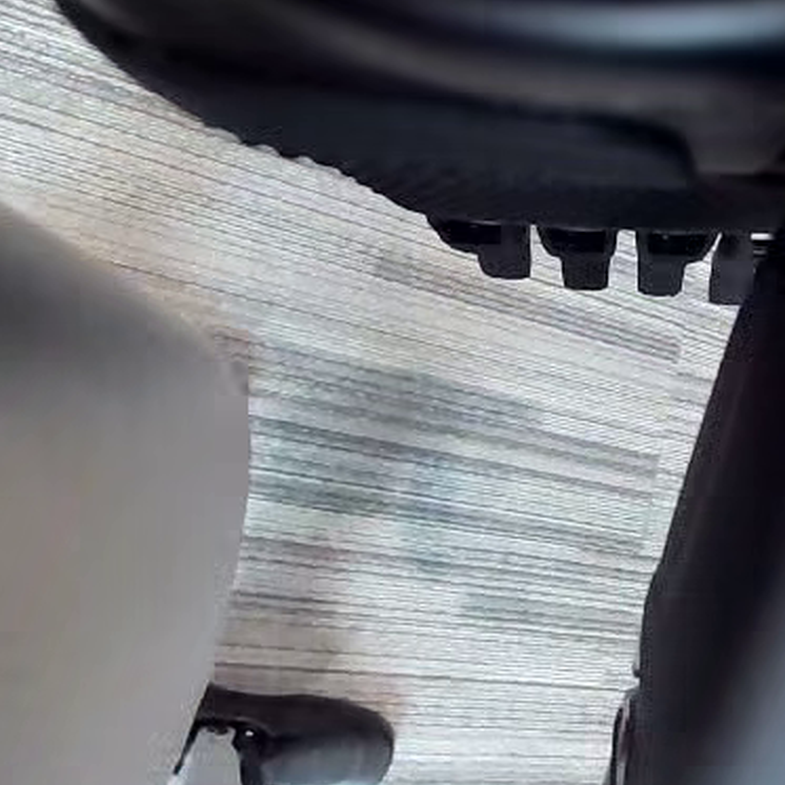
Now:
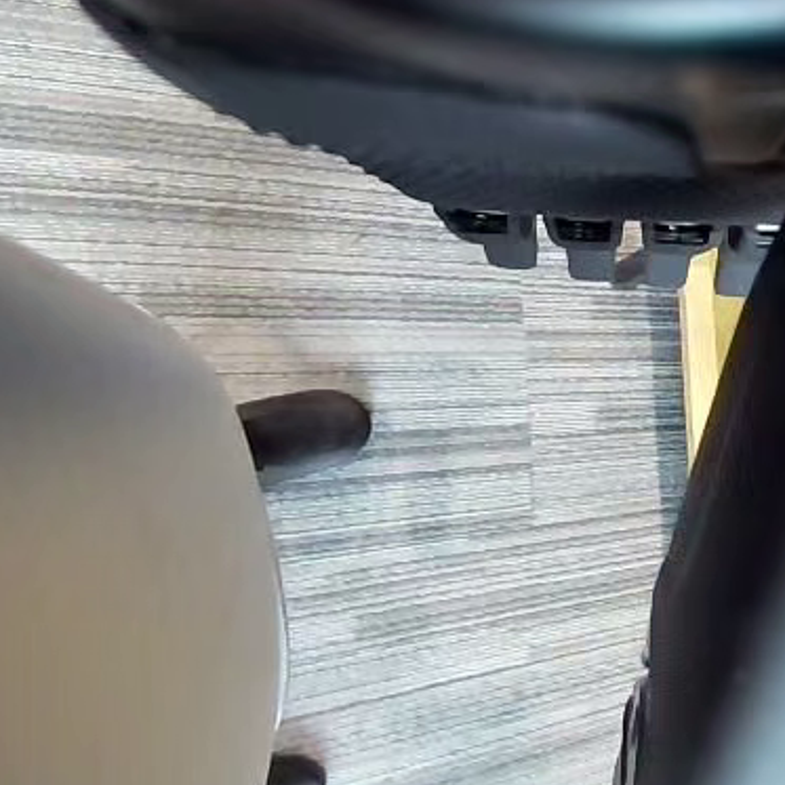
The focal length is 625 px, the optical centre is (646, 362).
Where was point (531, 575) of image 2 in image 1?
[624, 602]
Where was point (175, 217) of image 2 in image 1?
hidden
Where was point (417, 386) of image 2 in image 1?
[573, 394]
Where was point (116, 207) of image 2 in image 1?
hidden
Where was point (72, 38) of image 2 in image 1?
hidden
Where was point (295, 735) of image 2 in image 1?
[384, 691]
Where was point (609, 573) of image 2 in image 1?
hidden
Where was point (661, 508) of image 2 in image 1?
hidden
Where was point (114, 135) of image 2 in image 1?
hidden
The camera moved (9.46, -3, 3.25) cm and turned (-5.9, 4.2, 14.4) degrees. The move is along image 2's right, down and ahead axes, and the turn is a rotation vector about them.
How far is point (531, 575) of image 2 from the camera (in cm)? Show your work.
Match in image 1: (624, 602)
Lens distortion: small
Corrected for the turn = (624, 602) rotated by (5.9, -4.2, -14.4) degrees = (631, 535)
Disparity in x = 631 − 531 = 100 px
Pixels from centre = 631 − 646 = -15 px
Depth = (focal length × move right − pixels from centre × move ahead) / disparity = (625 × 9.46 − (-15) × 3.25) / 100 = (5912.5 − (-48.75)) / 100 = 5961.25 / 100 = 59.6 cm
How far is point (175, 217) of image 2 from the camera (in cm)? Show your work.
Match in image 1: hidden, so can't triangulate
Estimated depth ≈ 48.8 cm
